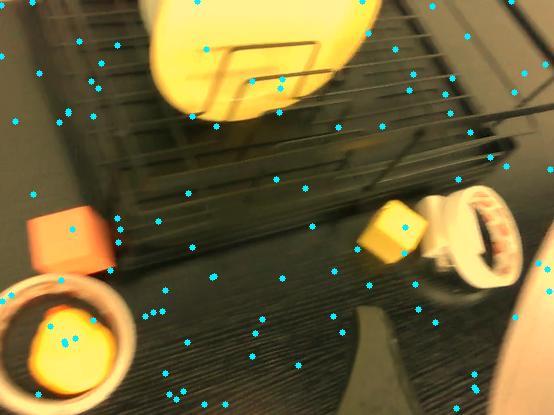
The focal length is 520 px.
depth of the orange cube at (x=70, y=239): 35.9 centimetres
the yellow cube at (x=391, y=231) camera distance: 46.9 centimetres
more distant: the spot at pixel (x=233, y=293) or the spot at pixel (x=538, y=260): the spot at pixel (x=538, y=260)
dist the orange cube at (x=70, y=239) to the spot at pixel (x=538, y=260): 45.1 centimetres
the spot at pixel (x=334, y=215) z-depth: 48.7 centimetres
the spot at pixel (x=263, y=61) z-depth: 45.8 centimetres
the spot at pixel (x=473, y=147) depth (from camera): 58.6 centimetres
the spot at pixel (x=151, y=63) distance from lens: 48.9 centimetres
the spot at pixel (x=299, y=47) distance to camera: 46.7 centimetres
